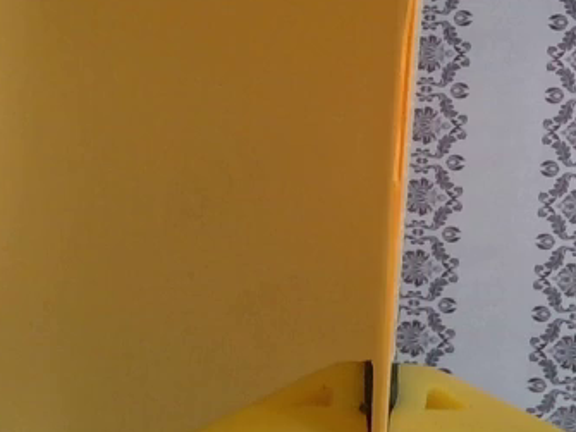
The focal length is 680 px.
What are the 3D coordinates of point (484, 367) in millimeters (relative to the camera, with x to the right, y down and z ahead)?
(163, 126, 561)

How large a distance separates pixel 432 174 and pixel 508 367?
0.561 feet

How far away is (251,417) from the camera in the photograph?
7.9 centimetres

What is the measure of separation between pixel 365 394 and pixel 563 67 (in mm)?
504

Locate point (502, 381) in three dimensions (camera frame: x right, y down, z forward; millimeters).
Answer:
(178, 137, 558)

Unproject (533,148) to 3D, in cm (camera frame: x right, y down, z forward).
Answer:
(20.1, -5.4, 53.1)

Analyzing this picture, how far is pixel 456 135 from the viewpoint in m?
0.55

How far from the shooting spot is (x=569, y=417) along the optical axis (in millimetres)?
546

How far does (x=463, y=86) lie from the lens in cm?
54.1

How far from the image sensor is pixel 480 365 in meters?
0.56

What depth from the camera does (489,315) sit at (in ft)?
1.82

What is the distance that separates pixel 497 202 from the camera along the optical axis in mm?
543

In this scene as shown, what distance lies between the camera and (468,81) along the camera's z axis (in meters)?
0.54

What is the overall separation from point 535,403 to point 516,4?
0.33 m

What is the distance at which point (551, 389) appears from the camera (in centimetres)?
54.8

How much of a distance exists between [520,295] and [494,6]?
0.785ft
